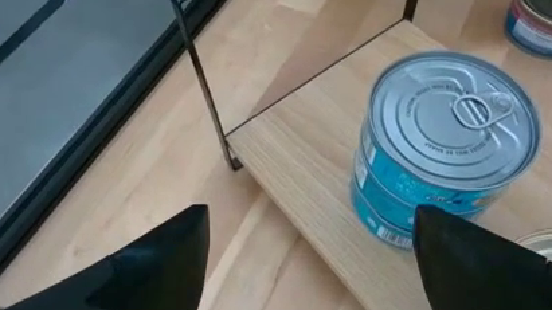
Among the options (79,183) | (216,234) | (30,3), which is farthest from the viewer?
(30,3)

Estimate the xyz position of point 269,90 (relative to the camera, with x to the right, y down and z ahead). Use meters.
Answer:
(-0.007, -0.061, 0.412)

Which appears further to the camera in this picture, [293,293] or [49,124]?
[49,124]

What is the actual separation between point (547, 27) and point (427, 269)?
0.383 m

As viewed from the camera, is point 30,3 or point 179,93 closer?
point 179,93

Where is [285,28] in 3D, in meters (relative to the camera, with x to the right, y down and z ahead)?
(0.010, -0.132, 0.450)

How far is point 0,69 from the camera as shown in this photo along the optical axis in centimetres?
171.4

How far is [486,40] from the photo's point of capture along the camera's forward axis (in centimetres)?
42.5

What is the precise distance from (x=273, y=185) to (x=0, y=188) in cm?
146.3

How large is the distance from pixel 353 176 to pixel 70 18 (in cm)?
190.0

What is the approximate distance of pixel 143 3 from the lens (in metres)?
1.846

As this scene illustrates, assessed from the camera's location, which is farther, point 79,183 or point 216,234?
point 79,183

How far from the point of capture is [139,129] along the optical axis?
400mm

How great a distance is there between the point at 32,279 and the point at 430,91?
32.0 centimetres

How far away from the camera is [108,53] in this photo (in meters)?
1.716

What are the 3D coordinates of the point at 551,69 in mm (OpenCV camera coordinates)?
(258, -81, 403)

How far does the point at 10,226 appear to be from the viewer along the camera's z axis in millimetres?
354

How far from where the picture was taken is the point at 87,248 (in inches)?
13.70

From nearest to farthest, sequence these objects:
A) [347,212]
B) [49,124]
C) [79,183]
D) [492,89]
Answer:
[492,89], [347,212], [79,183], [49,124]

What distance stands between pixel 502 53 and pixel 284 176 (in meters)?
0.263

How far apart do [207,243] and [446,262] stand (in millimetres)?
52

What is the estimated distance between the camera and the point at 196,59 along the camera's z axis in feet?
0.860

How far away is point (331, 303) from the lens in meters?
0.314
